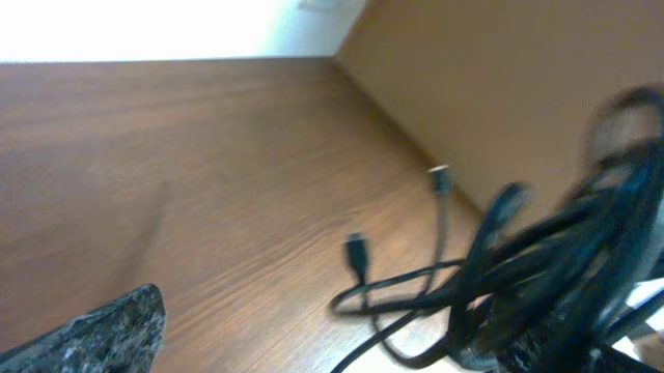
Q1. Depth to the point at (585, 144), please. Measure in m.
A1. 0.690 m

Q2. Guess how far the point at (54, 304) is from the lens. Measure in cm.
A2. 30.6 cm

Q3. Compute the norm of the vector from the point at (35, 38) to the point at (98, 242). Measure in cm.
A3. 29.9 cm

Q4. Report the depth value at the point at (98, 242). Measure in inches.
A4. 14.0 in

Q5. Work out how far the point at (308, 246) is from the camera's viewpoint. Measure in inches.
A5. 19.7 in

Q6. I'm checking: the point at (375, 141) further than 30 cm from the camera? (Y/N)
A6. Y

